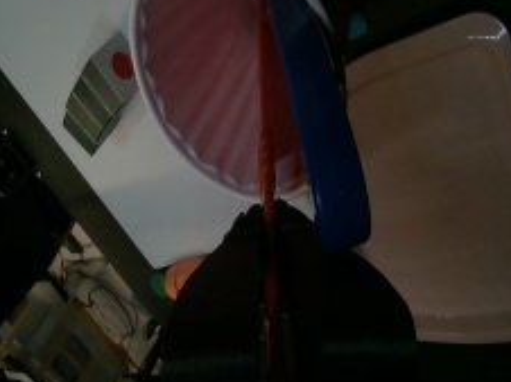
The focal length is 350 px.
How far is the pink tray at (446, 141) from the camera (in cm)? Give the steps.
Real span ≈ 21.9 cm
Opposite edges: (433, 27), (463, 342)
Span in the image = √((463 − 433)² + (342 − 27)²) = 316 px
Depth = focal length × real span / span in the image = 350 × 21.9 / 316 = 24.3 cm
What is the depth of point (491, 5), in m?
0.19
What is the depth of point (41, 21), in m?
0.34
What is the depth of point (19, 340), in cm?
251.3
